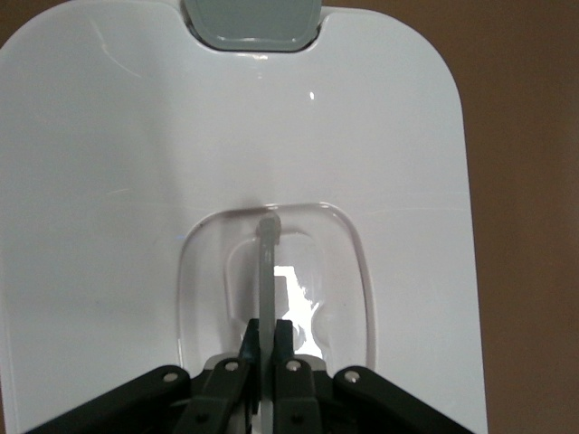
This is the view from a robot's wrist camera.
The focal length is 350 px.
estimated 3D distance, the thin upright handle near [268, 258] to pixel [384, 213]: 2.6 in
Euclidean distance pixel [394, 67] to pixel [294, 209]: 3.4 in
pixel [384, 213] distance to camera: 7.1 in
